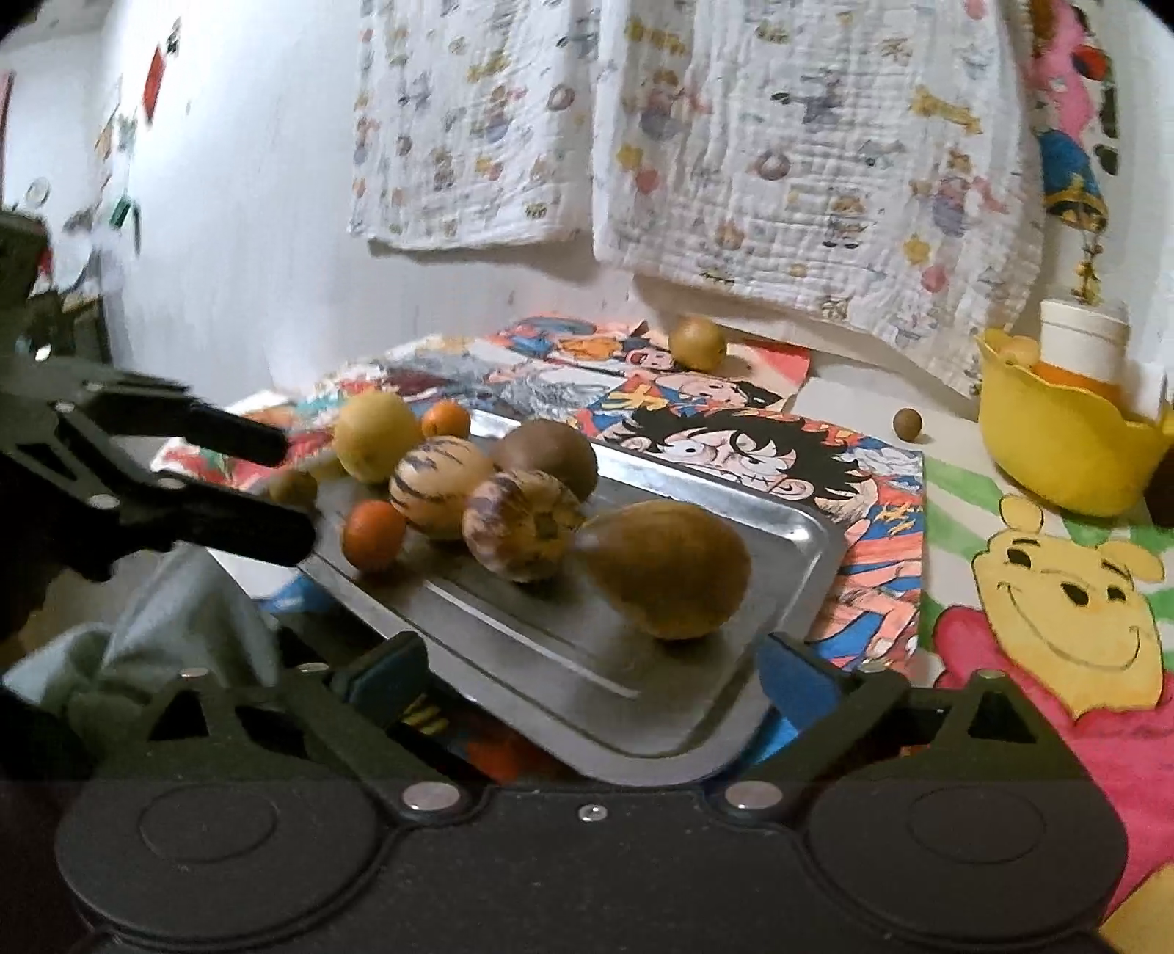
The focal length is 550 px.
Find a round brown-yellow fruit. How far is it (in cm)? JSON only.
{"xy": [438, 475], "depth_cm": 25.0}
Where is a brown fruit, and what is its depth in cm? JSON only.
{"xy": [670, 564], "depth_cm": 18.7}
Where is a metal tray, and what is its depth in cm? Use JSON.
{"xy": [629, 707], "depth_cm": 18.4}
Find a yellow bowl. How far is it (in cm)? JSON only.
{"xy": [1021, 412], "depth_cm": 30.5}
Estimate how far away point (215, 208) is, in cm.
109.0
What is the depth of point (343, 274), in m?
0.899
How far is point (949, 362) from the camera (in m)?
0.435
